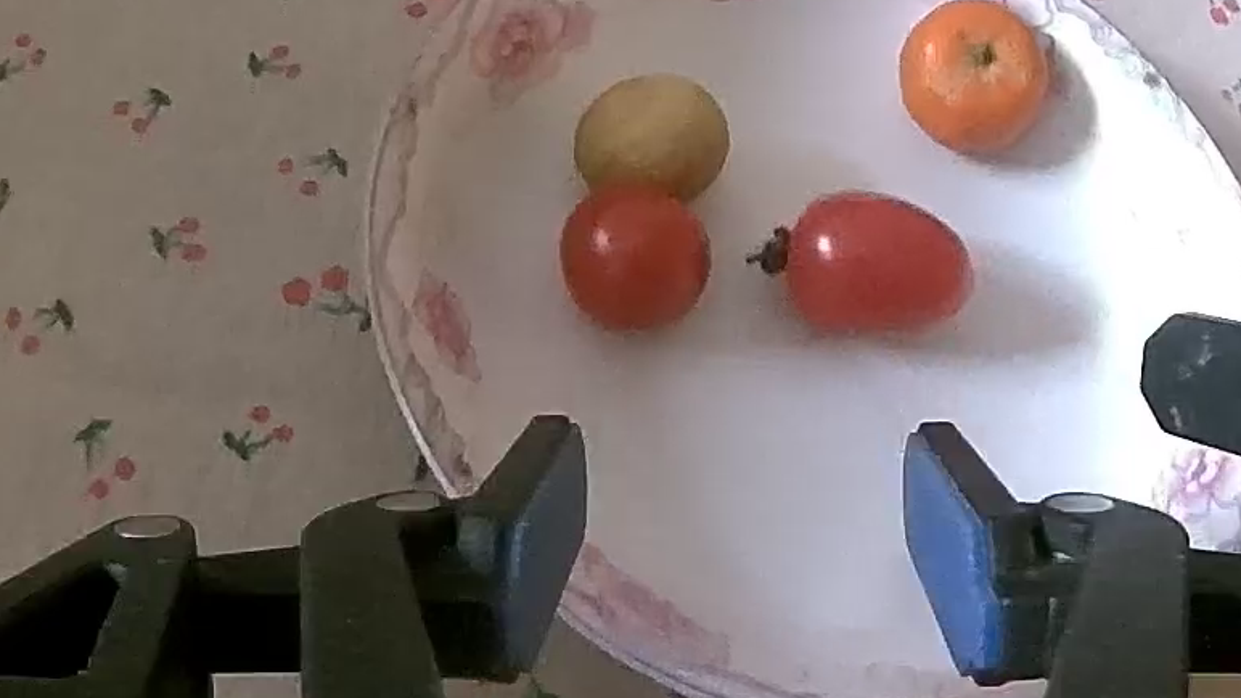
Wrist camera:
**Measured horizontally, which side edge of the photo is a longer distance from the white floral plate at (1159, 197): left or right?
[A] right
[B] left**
B

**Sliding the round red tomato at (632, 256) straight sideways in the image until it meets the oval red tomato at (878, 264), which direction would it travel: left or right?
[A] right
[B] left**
A

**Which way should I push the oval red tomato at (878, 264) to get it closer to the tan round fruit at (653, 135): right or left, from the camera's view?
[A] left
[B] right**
A

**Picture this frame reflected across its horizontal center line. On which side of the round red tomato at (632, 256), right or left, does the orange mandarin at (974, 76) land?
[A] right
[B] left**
A

